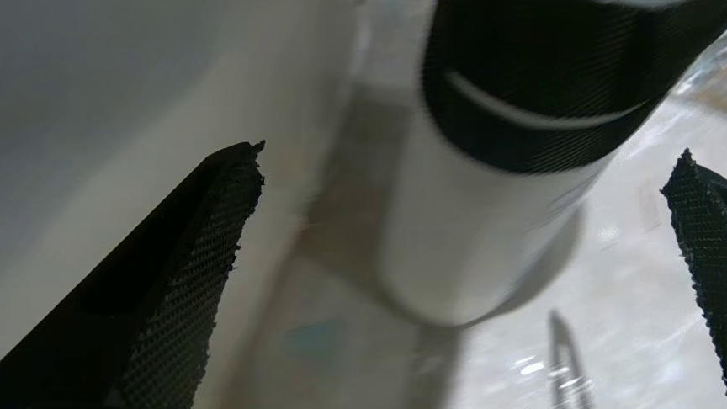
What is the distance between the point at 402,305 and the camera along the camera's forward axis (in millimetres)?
252

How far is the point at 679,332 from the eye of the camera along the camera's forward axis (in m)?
0.243

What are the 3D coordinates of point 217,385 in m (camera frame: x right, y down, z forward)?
(-0.060, 0.075, 0.232)

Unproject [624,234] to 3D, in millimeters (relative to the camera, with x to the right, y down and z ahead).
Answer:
(134, 15, 267)

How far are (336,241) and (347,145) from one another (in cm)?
5.7

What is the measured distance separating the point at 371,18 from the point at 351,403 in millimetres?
226

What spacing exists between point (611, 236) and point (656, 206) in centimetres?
3.4

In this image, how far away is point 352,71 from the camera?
316mm

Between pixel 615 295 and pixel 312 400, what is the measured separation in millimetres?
149

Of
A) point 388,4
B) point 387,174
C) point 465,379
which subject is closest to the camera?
point 465,379

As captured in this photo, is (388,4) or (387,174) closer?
(387,174)

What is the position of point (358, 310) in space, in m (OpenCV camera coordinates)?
(-0.001, 0.048, 0.250)

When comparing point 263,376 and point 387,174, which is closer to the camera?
point 263,376

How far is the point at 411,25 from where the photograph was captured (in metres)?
0.335

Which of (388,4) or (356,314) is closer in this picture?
(356,314)

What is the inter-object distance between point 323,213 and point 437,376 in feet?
0.314

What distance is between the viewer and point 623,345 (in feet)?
0.792

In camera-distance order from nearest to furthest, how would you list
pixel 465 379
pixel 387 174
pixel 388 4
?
1. pixel 465 379
2. pixel 387 174
3. pixel 388 4

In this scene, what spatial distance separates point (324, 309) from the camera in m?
0.251

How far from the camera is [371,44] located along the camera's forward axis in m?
0.328

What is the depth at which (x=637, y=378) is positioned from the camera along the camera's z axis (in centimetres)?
23.4

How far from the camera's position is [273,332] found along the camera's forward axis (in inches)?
9.64
